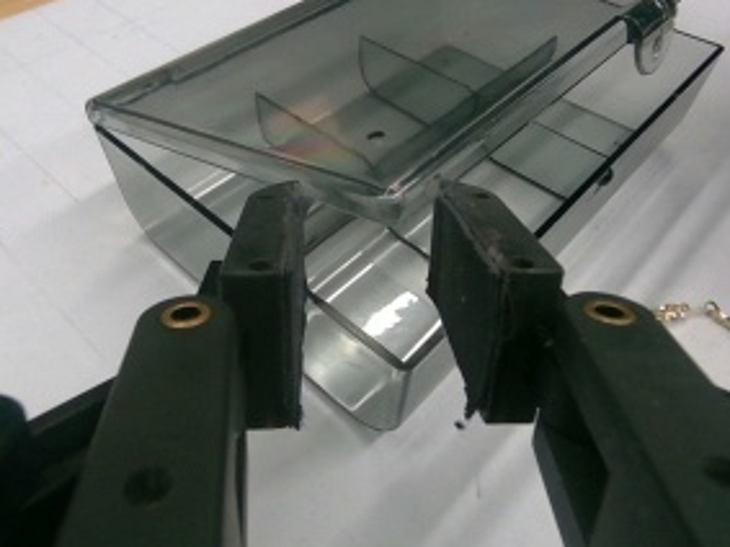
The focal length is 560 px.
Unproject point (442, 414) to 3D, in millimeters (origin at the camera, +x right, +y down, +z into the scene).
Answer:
(21, 39, 158)

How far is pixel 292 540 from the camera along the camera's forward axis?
0.135m

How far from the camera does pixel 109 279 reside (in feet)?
0.595

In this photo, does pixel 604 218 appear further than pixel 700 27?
No

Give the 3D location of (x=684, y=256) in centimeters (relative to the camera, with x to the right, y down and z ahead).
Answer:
(11.2, -0.6, 20.0)

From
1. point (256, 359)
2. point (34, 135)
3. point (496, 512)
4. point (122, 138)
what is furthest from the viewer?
point (34, 135)

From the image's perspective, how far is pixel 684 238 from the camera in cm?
20.5

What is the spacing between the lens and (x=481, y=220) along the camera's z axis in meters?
0.090

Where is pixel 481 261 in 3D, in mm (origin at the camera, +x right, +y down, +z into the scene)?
(17, -2, 82)

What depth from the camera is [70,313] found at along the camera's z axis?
173 millimetres

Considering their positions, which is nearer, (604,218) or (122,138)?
(122,138)

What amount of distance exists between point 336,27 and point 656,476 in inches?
7.58

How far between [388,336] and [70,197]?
0.429ft

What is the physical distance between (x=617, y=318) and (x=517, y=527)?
0.287ft

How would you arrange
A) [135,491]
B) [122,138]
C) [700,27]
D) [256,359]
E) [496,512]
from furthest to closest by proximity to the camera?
[700,27] → [122,138] → [496,512] → [256,359] → [135,491]

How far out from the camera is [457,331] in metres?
0.091

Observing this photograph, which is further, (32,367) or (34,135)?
(34,135)

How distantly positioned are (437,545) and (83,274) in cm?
13.7

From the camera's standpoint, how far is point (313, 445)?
150 mm

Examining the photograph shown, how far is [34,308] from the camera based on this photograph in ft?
0.567

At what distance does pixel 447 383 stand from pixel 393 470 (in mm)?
31

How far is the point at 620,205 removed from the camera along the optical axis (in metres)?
0.215

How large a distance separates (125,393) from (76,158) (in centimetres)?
19.1
